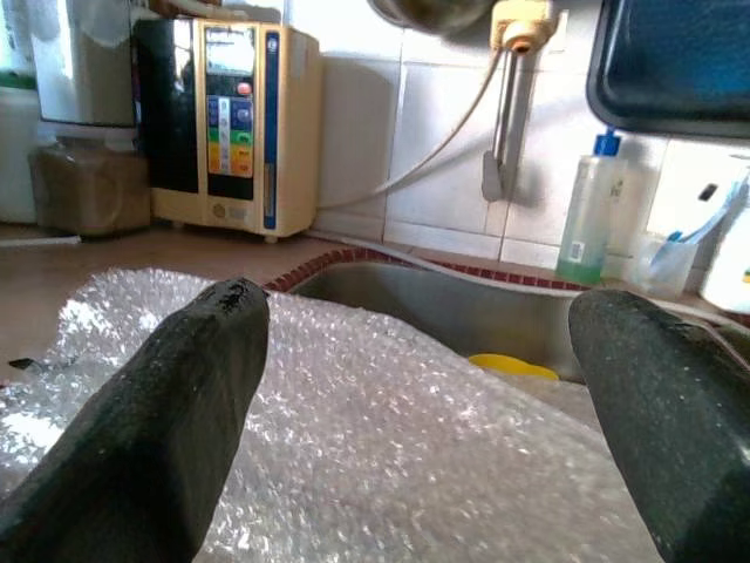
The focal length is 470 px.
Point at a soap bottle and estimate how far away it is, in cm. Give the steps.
Pixel: (586, 224)
Edge pixels: (575, 281), (611, 130)
Apparent size = sqrt((611 - 575)^2 + (281 - 130)^2) = 155 px
True size ≈ 20.2 cm
Distance from the camera = focal length * true size / apparent size = 470 * 20.2 / 155 = 61.3 cm
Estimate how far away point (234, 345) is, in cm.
8.0
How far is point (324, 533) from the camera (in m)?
0.216
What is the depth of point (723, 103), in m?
0.544
